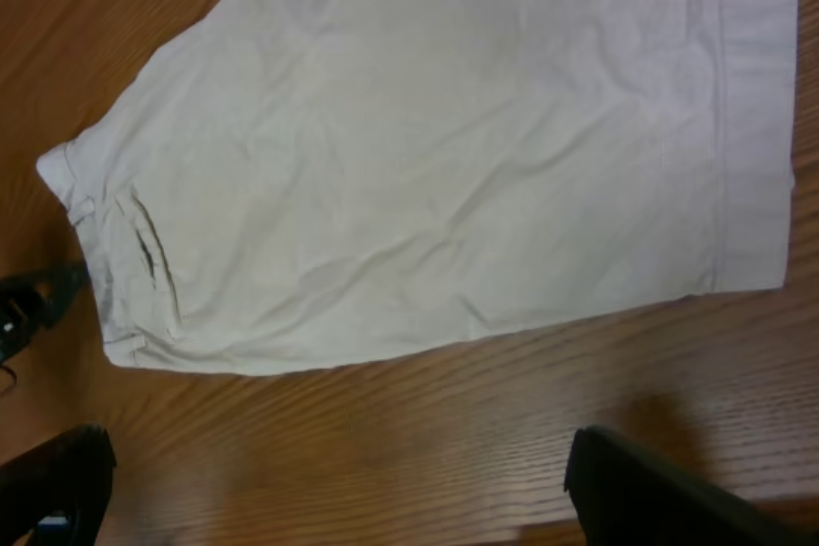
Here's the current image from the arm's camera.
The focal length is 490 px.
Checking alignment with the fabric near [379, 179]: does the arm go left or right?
Right
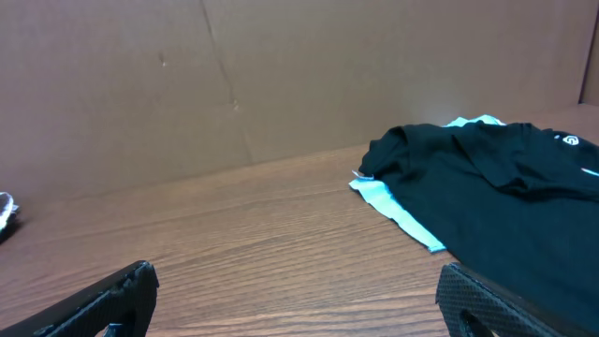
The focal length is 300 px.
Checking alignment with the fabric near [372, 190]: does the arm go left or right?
Right
